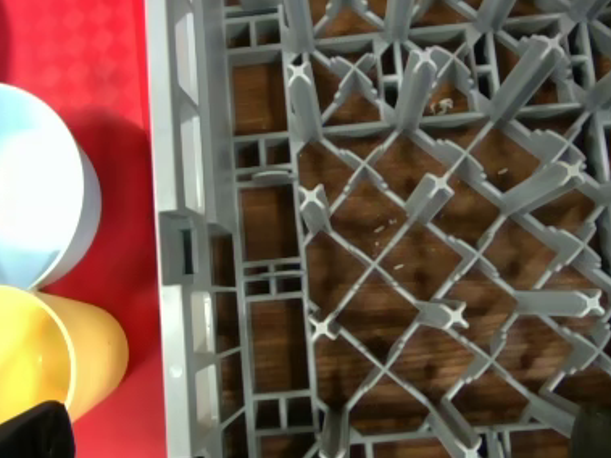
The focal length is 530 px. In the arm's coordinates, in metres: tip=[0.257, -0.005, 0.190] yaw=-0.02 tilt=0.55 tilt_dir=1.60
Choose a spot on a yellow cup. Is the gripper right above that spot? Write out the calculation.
Yellow cup: pixel (12, 349)
Spot straight below the gripper: (334, 344)
Gap right in the picture ≈ -0.174 m
Gap up in the picture ≈ -0.003 m
Picture right, in the arm's axes = (cos(yaw), sin(yaw)) = (cos(-0.02), sin(-0.02)) = (1.000, -0.020)
Picture up, in the arm's axes = (-sin(yaw), cos(yaw)) = (0.020, 1.000)
Move = gap right · picture right + gap up · picture up = -0.174 · (1.000, -0.020) + (-0.003) · (0.020, 1.000) = (-0.174, 0.000) m
Goal = tip + move = (0.257, -0.005) + (-0.174, 0.000) = (0.083, -0.005) m
Length of the move = √((-0.174)² + 0.000²) = 0.174 m
Lined up (within 0.02 m)? 0.174 ≥ 0.02, so no
